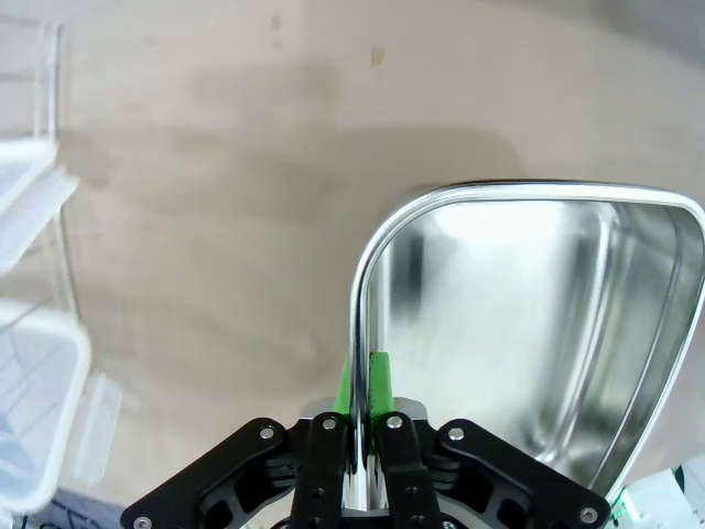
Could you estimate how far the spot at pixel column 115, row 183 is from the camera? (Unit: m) The spot at pixel column 115, row 183 sits about 0.217 m away.
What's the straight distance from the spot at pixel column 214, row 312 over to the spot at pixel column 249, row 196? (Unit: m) About 0.081 m.
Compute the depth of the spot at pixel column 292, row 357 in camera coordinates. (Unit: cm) Looks like 26.2 cm.
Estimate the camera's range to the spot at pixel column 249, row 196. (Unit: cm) About 22.4 cm.
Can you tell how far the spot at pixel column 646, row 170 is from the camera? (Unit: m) 0.222 m, roughly.
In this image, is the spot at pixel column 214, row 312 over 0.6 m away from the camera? no
